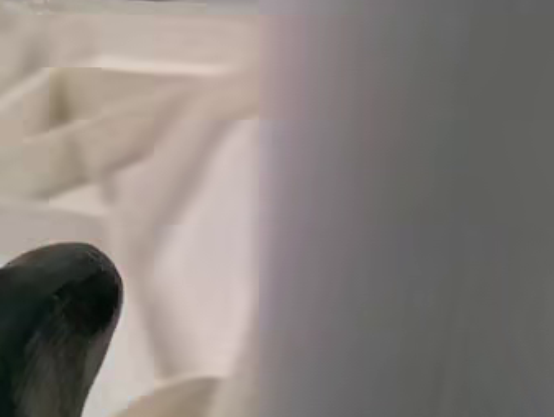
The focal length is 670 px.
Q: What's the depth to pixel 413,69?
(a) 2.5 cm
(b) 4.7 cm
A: b
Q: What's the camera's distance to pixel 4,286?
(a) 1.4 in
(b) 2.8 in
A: b
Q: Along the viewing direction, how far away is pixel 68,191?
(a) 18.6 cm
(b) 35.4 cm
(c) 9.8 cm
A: b
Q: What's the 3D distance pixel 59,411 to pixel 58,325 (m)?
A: 0.009 m
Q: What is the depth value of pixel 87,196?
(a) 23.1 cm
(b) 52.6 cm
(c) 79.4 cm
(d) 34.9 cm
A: d
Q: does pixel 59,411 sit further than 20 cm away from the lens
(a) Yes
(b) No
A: b
